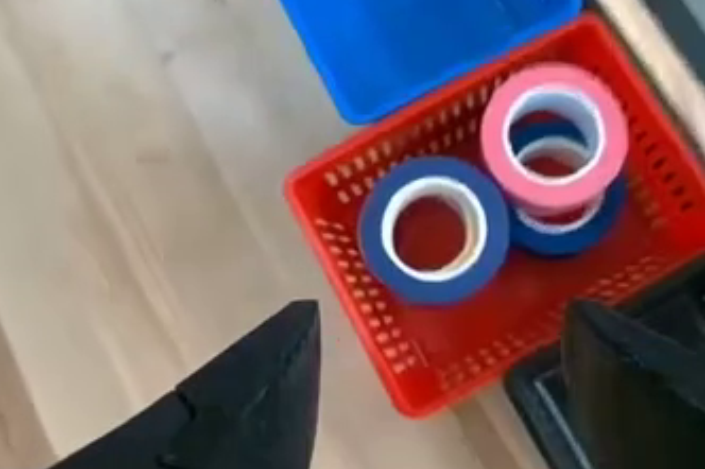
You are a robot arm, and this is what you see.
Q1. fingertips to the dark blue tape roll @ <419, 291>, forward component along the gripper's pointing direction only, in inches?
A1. 6

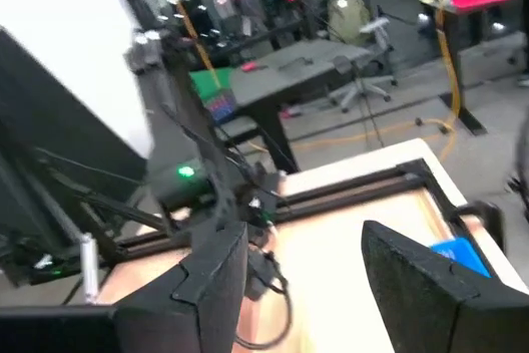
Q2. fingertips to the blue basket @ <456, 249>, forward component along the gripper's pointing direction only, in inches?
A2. 10

